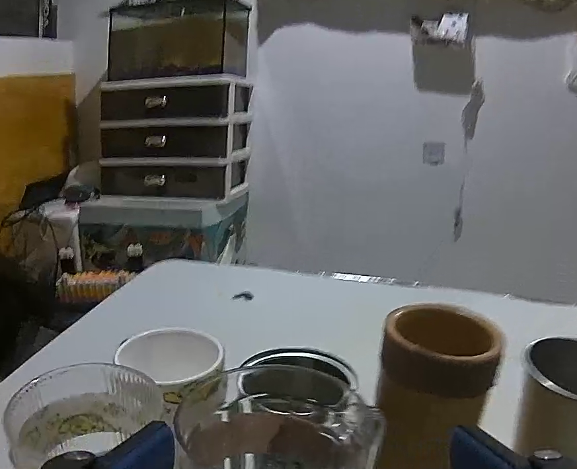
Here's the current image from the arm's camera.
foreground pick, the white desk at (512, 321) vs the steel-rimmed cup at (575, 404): steel-rimmed cup
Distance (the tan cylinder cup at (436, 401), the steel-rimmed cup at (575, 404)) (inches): 3.1
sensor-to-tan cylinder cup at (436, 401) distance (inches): 9.4
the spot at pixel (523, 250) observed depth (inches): 44.6
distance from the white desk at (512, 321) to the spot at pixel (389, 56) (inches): 30.5
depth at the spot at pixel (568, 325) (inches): 20.7
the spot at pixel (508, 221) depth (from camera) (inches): 44.4
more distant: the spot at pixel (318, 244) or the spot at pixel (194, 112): spot at pixel (318, 244)
